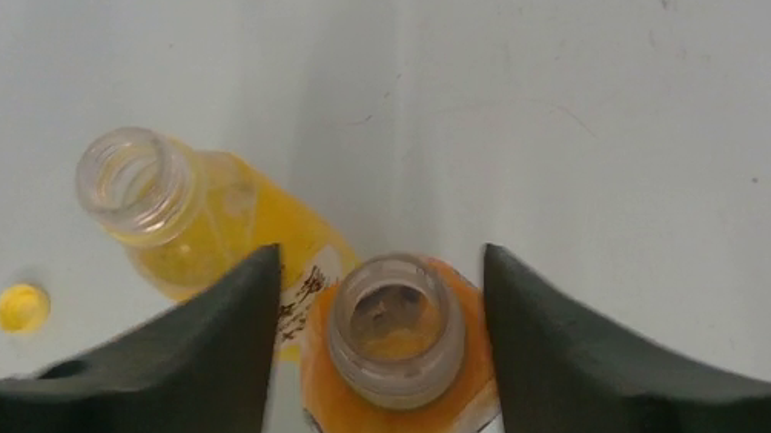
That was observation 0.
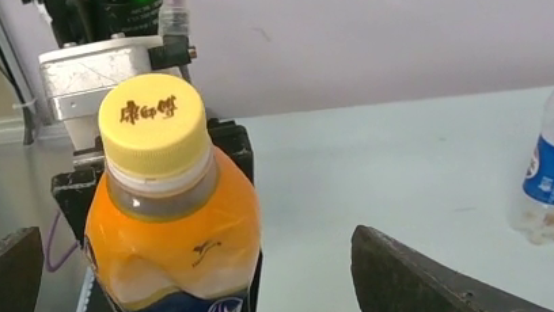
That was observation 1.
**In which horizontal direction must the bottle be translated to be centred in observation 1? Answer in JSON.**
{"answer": "right"}

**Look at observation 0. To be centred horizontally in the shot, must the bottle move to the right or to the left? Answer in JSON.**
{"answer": "right"}

